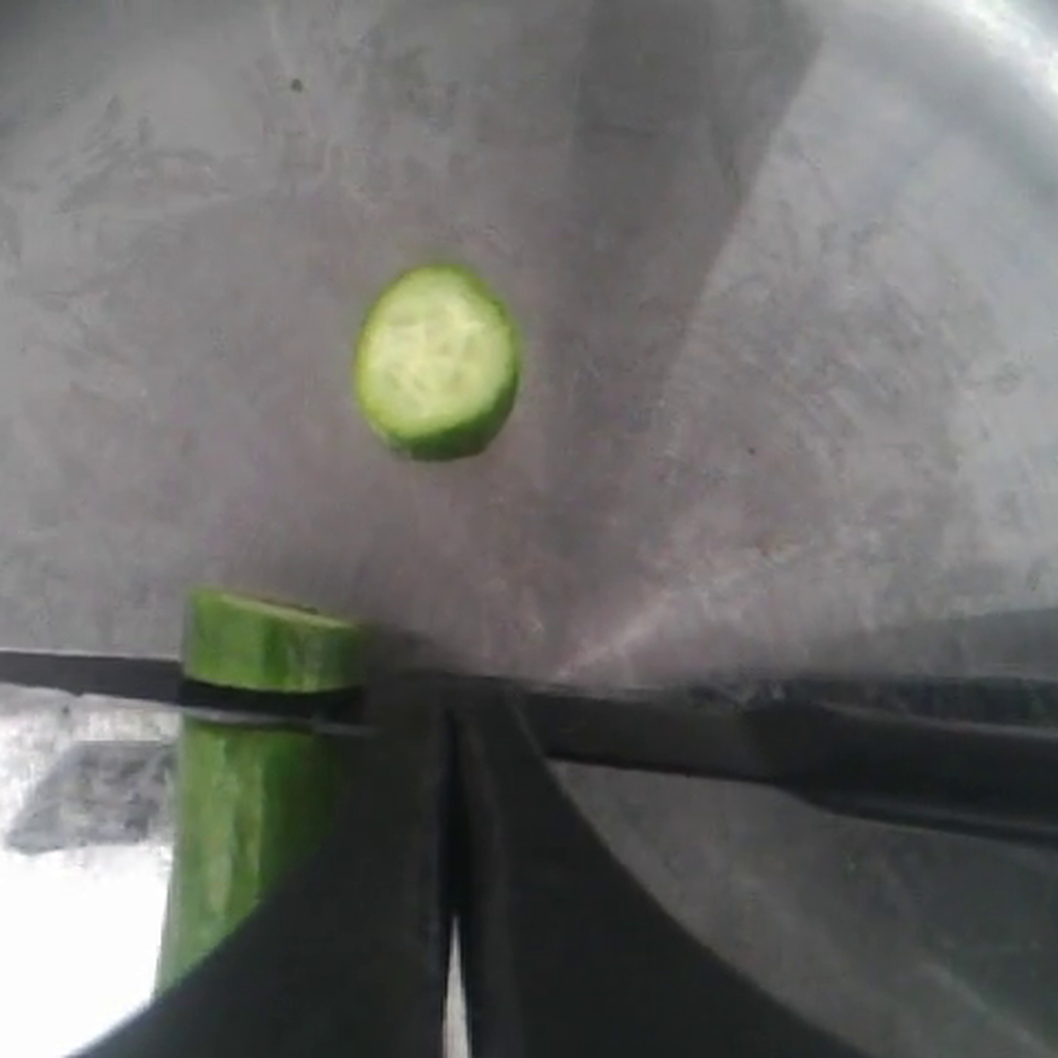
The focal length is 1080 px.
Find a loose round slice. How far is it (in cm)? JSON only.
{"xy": [437, 360], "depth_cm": 13.6}
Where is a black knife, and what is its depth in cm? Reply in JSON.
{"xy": [706, 737], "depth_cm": 14.5}
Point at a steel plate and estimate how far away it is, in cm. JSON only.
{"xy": [840, 267], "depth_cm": 15.3}
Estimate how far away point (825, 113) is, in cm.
15.4
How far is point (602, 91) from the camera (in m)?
0.151
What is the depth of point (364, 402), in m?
0.139
